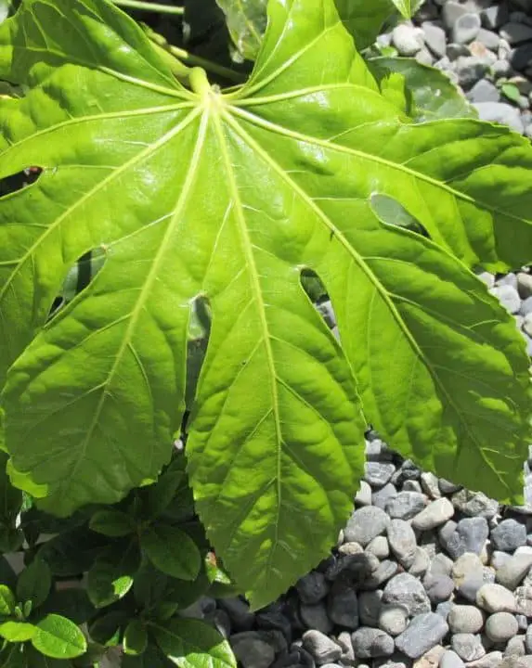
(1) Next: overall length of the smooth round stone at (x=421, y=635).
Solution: ~3 cm
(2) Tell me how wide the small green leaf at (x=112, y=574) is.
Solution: ~2 cm
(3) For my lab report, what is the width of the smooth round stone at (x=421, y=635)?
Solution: ~2 cm
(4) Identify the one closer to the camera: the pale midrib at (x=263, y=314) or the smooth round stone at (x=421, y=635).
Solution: the pale midrib
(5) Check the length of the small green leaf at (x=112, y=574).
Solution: ~4 cm
